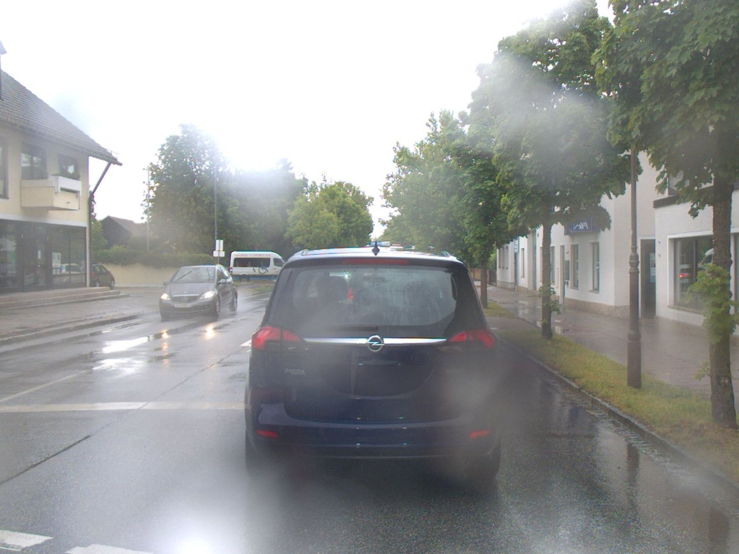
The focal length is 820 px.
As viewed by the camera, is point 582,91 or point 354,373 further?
point 582,91

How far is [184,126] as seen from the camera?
57201 mm

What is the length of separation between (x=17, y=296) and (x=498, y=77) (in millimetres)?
21868

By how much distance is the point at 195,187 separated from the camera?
57.5 metres

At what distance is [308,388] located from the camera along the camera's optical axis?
5.16 meters

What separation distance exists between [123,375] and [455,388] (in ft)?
24.7

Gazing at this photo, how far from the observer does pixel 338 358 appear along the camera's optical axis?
17.0ft

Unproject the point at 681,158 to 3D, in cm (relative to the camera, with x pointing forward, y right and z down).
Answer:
(704, 275, -99)

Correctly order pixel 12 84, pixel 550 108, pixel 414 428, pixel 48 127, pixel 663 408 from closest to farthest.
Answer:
pixel 414 428 → pixel 663 408 → pixel 550 108 → pixel 48 127 → pixel 12 84

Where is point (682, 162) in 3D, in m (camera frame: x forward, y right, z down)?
(7.05, 2.76, -0.96)

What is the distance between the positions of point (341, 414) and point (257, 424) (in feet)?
1.72

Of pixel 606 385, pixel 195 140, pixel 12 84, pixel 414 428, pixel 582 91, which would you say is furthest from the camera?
pixel 195 140

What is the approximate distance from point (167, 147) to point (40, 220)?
84.9 ft

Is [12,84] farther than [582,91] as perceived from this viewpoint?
Yes

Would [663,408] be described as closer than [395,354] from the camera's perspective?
No

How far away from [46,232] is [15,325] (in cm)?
1404

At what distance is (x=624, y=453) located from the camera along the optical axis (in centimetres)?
2425

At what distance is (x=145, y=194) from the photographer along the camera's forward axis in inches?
2247

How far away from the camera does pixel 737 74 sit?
5.98 meters

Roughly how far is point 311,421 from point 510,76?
10.8 metres

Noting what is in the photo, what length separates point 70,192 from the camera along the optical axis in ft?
111

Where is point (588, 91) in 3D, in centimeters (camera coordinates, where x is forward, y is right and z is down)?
(1469, 400, -324)

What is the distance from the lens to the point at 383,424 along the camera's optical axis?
201 inches
